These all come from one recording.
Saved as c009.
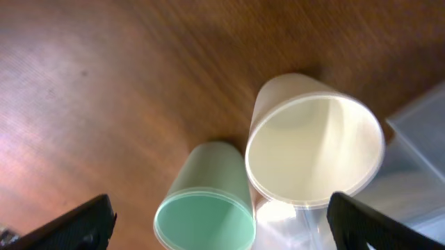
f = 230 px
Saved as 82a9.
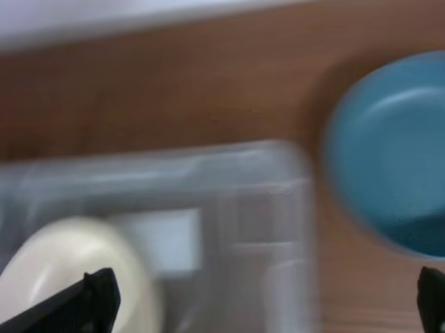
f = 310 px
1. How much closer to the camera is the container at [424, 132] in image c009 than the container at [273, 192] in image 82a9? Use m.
0.167 meters
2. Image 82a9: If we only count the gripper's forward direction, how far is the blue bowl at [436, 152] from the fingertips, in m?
0.246 meters
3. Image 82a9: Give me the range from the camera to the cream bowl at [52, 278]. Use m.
0.383 meters
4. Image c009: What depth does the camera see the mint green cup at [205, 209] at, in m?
0.215 meters
